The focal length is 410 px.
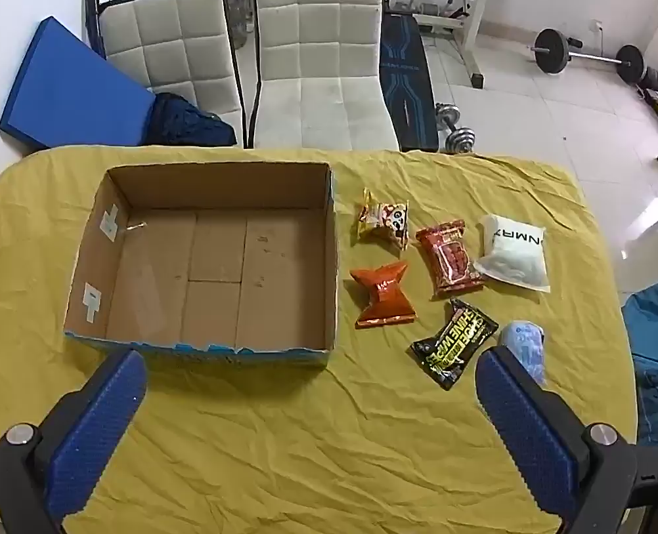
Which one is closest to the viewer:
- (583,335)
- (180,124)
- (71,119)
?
(583,335)

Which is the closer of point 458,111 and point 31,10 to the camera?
point 31,10

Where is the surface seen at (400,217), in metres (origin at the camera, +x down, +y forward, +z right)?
(-0.075, 0.606, 0.111)

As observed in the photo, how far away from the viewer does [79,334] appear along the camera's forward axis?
430mm

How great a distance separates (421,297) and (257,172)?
288mm

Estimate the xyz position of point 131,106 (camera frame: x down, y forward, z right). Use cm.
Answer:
(-41.8, 90.6, -52.1)

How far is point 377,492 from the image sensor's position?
17.39 inches

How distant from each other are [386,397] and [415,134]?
1.310 meters

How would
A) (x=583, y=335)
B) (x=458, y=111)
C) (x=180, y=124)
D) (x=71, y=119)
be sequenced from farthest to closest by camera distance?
(x=458, y=111) → (x=180, y=124) → (x=71, y=119) → (x=583, y=335)

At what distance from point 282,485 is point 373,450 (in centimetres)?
12.0

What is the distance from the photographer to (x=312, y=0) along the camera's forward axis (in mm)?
982

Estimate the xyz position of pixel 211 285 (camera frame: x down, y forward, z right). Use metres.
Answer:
(0.027, 0.541, -0.162)

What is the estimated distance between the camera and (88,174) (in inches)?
24.45

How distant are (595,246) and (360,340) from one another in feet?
1.499

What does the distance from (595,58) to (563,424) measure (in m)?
3.031

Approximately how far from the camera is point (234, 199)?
0.572 meters

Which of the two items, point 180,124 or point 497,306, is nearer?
point 497,306

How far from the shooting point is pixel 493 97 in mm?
1880

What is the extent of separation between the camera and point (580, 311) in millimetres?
549

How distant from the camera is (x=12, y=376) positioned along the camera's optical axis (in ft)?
1.460

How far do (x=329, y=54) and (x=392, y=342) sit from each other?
98.9 cm

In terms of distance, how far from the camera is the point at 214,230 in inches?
22.61
